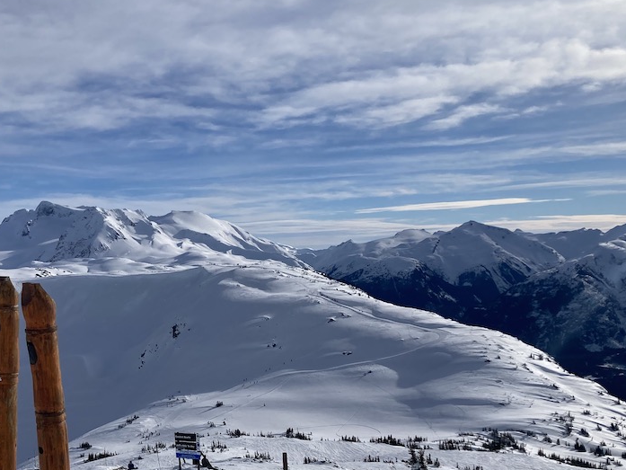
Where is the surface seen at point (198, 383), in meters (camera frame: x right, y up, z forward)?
(-11.22, -14.63, 56.62)

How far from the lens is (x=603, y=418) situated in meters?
43.8

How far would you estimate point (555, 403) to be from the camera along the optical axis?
45.2 metres

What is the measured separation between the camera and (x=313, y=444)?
31.1 metres

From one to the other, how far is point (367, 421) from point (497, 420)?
808cm

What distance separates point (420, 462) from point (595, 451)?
15.2 metres

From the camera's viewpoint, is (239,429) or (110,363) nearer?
(239,429)

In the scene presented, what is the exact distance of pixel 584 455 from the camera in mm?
33852

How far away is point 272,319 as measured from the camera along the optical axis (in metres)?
68.2

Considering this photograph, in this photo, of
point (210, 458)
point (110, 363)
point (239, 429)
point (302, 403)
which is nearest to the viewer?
point (210, 458)

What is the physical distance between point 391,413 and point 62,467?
37.8 meters

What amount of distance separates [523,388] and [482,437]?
1303 cm

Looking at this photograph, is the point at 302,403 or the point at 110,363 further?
the point at 110,363

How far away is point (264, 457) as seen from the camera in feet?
85.6

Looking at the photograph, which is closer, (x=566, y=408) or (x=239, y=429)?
(x=239, y=429)

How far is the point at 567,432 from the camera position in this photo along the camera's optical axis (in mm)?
37790

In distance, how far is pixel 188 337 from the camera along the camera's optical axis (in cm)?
6833

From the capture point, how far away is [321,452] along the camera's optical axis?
29622mm

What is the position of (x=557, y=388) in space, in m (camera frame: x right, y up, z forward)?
(19.00, -12.39, 49.65)

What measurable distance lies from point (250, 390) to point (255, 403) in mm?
5006

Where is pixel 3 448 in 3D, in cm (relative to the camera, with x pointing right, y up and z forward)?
(-453, -315, 800)

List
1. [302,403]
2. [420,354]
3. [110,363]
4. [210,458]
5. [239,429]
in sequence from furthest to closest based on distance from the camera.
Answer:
[110,363] → [420,354] → [302,403] → [239,429] → [210,458]

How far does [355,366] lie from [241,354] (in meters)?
13.8
